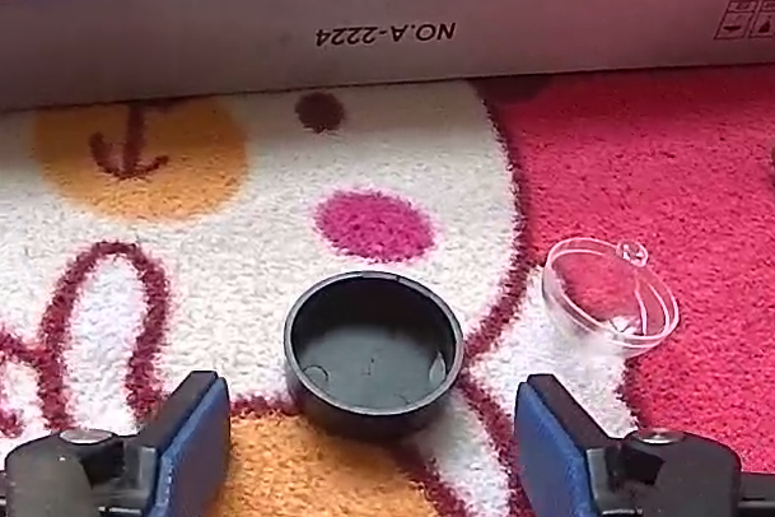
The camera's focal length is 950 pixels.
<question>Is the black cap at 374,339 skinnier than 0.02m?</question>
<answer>No</answer>
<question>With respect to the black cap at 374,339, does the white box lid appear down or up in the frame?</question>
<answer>Up</answer>
